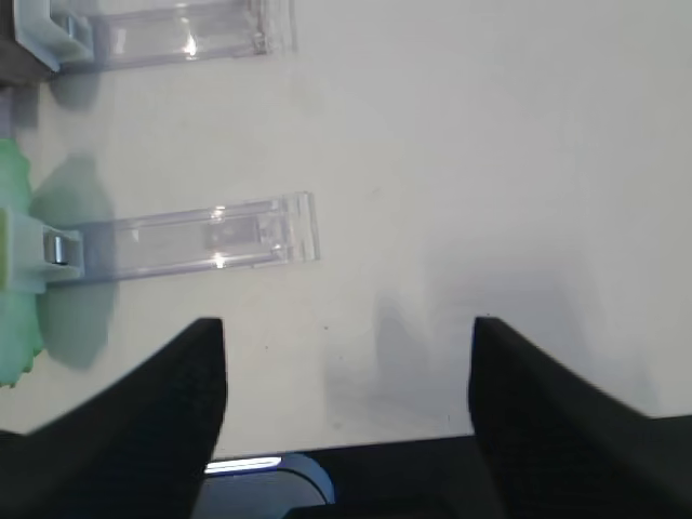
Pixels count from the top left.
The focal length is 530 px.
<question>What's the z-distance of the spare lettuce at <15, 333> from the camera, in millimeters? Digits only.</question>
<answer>249</answer>
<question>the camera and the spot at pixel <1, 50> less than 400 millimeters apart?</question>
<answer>Yes</answer>
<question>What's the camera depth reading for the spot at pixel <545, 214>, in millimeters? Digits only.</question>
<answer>297</answer>
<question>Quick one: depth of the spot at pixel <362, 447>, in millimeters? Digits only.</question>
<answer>277</answer>
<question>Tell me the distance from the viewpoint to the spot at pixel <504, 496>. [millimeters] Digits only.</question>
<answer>102</answer>
